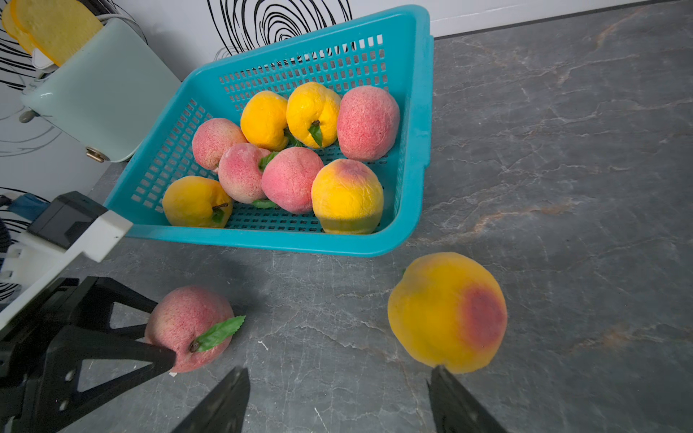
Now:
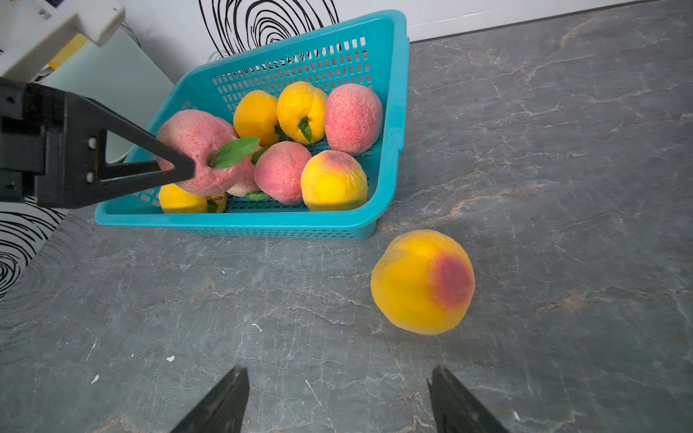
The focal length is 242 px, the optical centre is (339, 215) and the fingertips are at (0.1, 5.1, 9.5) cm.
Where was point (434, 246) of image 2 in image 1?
[463, 277]
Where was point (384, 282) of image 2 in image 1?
[404, 313]
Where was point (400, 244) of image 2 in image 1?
[423, 270]
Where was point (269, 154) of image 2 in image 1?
[278, 161]
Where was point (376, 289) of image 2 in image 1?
[395, 319]
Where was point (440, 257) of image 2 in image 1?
[470, 290]
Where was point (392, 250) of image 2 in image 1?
[413, 276]
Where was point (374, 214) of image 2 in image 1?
[395, 242]
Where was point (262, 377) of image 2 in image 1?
[268, 401]
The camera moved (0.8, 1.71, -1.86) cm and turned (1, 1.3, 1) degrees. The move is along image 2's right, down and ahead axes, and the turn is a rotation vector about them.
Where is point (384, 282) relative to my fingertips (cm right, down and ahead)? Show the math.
Match in image 1: (404, 313)
Lens distortion: small
Corrected for the turn = (404, 313) rotated by (-1, -1.3, -1) degrees = (400, 316)
Disparity in y = 316 - 282 = 34 px
Pixels from centre = 316 - 215 = 101 px
Depth = (focal length * move down - pixels from centre * move ahead) / disparity = (242 * 1.71 - 101 * (-1.86)) / 34 = (413.82 - (-187.86)) / 34 = 601.68 / 34 = 17.7 cm
Right of the camera ~ 3.3 cm
Down from the camera ~ 4.5 cm
From the fingertips = (right, down, depth) - fingertips = (3.3, 4.5, 17.7) - (0.1, 5.1, 9.5) = (3.2, -0.6, 8.2) cm
Between the fingers? no
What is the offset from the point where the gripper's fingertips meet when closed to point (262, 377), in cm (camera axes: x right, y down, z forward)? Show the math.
Match in image 1: (268, 401)
Lens distortion: small
Corrected for the turn = (268, 401) rotated by (-1, -1.3, -1) degrees = (264, 410)
Disparity in y = 410 - 377 = 33 px
Pixels from centre = 410 - 215 = 195 px
Depth = (focal length * move down - pixels from centre * move ahead) / disparity = (242 * 1.71 - 195 * (-1.86)) / 33 = (413.82 - (-362.7)) / 33 = 776.52 / 33 = 23.5 cm
Right of the camera ~ -7.4 cm
Down from the camera ~ 14.6 cm
From the fingertips = (right, down, depth) - fingertips = (-7.4, 14.6, 23.5) - (0.1, 5.1, 9.5) = (-7.5, 9.5, 14.0) cm
Between the fingers? no
